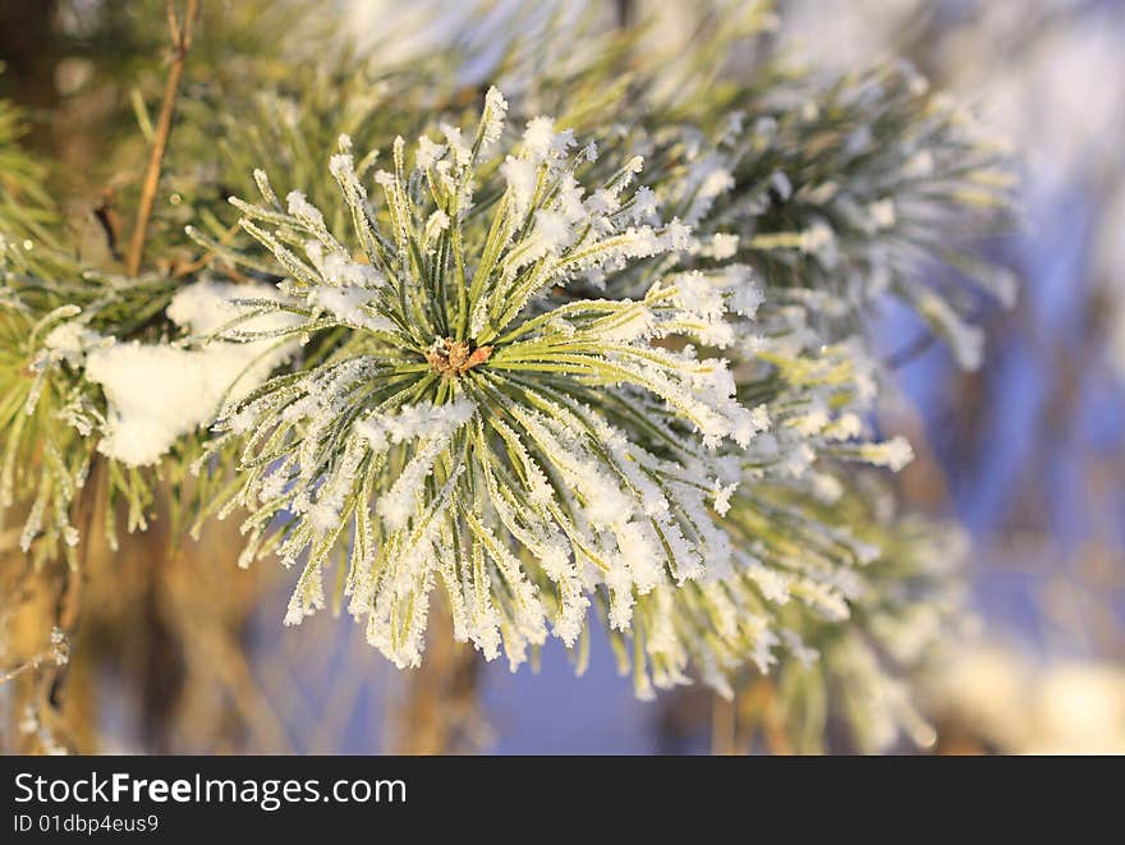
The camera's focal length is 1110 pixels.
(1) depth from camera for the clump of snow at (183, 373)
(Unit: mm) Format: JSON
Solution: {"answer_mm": 191}
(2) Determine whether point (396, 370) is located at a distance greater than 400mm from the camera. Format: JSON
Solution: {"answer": false}
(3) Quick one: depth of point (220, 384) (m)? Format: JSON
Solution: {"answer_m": 0.192}
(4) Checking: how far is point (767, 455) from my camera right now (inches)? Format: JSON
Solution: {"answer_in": 7.6}
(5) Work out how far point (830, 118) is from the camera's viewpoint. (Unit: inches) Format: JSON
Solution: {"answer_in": 9.5}
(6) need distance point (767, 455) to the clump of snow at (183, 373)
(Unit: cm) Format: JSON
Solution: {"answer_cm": 10.2}
